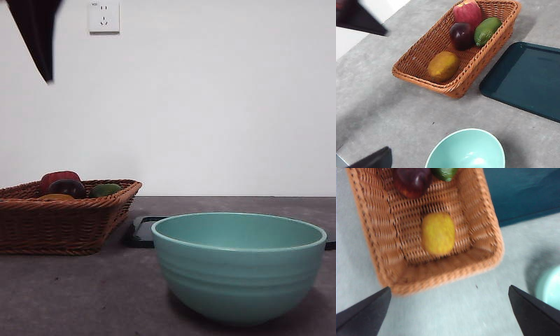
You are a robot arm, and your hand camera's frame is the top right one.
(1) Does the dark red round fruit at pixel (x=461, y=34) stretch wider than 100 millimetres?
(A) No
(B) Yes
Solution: A
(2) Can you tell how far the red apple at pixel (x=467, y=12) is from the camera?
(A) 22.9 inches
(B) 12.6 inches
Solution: A
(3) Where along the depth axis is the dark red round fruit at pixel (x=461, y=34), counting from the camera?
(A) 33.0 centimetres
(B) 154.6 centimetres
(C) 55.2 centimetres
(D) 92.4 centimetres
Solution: C
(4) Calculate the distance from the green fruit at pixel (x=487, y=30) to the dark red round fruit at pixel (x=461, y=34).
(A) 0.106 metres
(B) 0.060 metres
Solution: B
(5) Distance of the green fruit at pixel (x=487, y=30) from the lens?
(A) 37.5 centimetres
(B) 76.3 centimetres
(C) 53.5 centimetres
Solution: C
